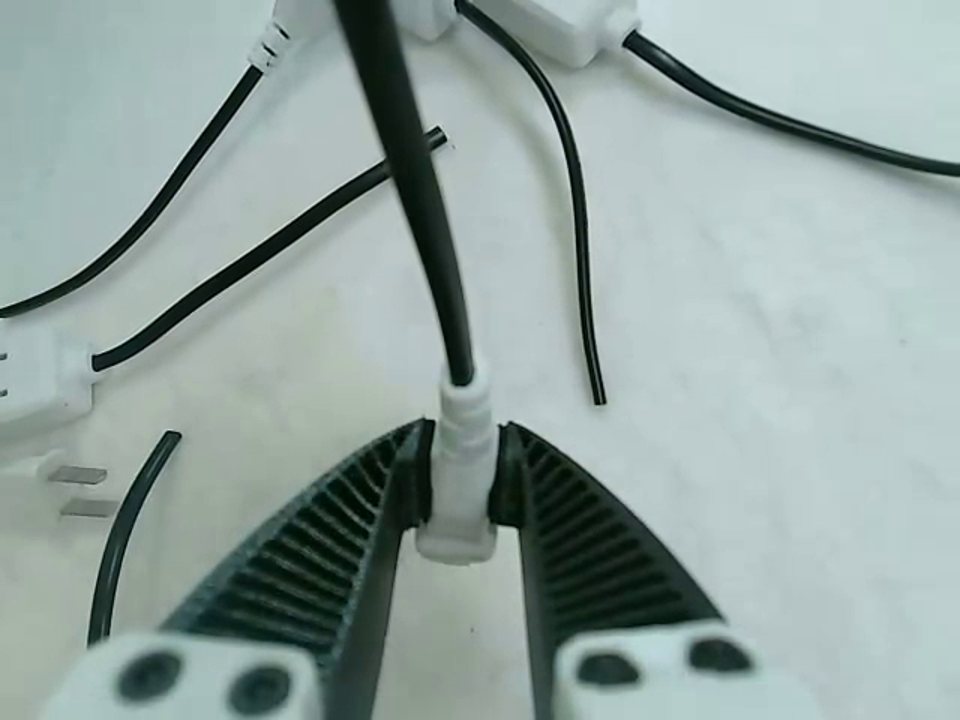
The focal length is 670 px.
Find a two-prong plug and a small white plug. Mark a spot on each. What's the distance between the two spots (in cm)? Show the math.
Two-prong plug: pixel (21, 492), depth ≈ 19.7 cm
Small white plug: pixel (456, 495), depth ≈ 12.7 cm
Gap in the image plane ≈ 13.1 cm
Depth gap = 19.7 - 12.7 = 7.0 cm
Straight-line distance = √(gap in the image plane² + depth gap²) = √(13.1² + 7.0²) = 14.9 cm
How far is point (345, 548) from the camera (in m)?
0.099
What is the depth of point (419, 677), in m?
0.176
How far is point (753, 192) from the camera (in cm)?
18.3
